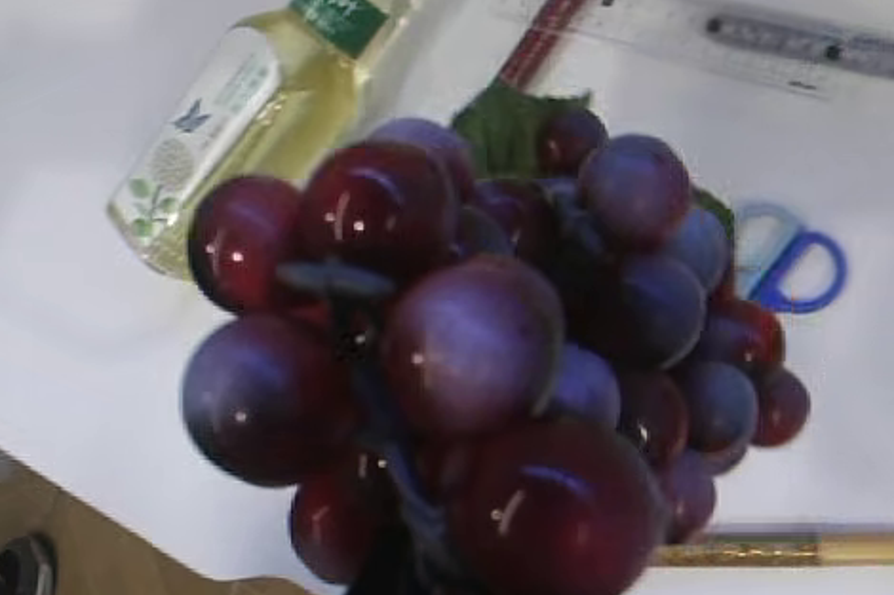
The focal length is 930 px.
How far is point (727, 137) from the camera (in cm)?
40.8
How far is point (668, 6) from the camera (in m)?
0.417
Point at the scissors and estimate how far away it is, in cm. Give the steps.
Position in the image: (771, 253)
Edges: (791, 213), (791, 312)
Size in the image = 312 - 213 = 99 px
Actual size ~ 4.1 cm
Distance from the camera = focal length * actual size / size in the image = 930 * 4.1 / 99 = 38.5 cm
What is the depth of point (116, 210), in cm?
48.2
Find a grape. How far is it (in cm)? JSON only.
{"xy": [470, 352], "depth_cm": 8.6}
